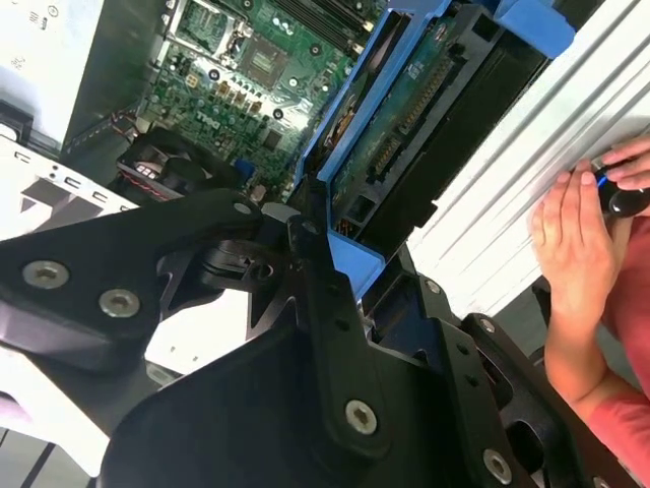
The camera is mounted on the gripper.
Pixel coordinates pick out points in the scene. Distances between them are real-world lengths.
Q1. How far is it from pixel (x=514, y=187) over to pixel (x=38, y=271)? Use a full sentence.
A1. A straight line from pixel (x=514, y=187) to pixel (x=38, y=271) would be 20.2 inches long.

Q2. Is pixel (x=67, y=180) more than 22 inches from where the picture was taken? Return a boolean.
A2. False

Q3. For this photo, is pixel (x=580, y=465) or pixel (x=255, y=198) closer to the camera? Use a full sentence.
A3. The nearer to the camera, of pixel (x=580, y=465) and pixel (x=255, y=198), is pixel (x=580, y=465).

Q4. distance between pixel (x=67, y=180) and pixel (x=644, y=315)? Tell me briefly.
A4. As the crow flies, pixel (x=67, y=180) to pixel (x=644, y=315) is 29.3 inches.

Q5. how far away is pixel (x=644, y=315) from the camera in this shot
Tell me briefly.
A5. The depth at pixel (x=644, y=315) is 23.1 inches.

Q6. What distance separates pixel (x=25, y=227) from the camera? Use a full sentence.
A6. The estimated depth of pixel (x=25, y=227) from the camera is 21.1 inches.

Q7. From this vantage point, how far off is pixel (x=38, y=271)? Tell me briefly.
A7. Pixel (x=38, y=271) is at a depth of 2.5 inches.

Q8. what depth is pixel (x=514, y=187) at
Tell me briefly.
A8. Looking through the camera, pixel (x=514, y=187) is about 19.3 inches away.

